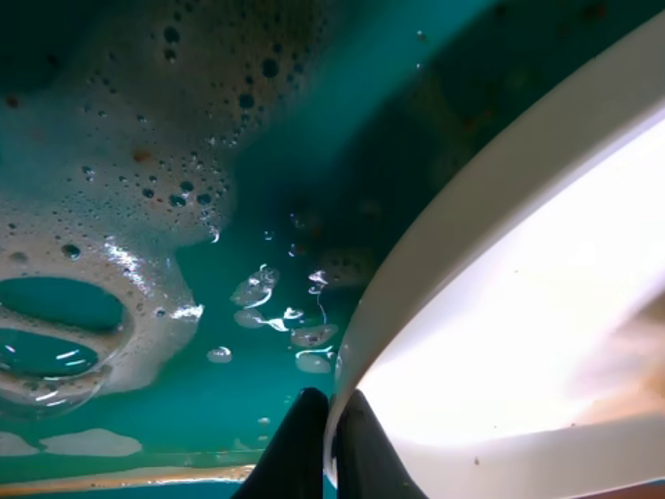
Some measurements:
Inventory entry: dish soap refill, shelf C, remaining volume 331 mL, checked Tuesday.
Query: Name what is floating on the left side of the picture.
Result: It is a patch of soapy foam with bubbles.
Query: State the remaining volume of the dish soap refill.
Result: 331 mL
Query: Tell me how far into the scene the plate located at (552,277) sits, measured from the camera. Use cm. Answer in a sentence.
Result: The camera sees the plate located at (552,277) at a depth of 10.4 cm.
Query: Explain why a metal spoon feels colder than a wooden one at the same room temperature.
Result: Metal conducts heat away from your hand faster than wood does.
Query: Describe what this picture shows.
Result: A gripper with dark fingers holds the rim of a white dish over a teal surface with sudsy water on it.
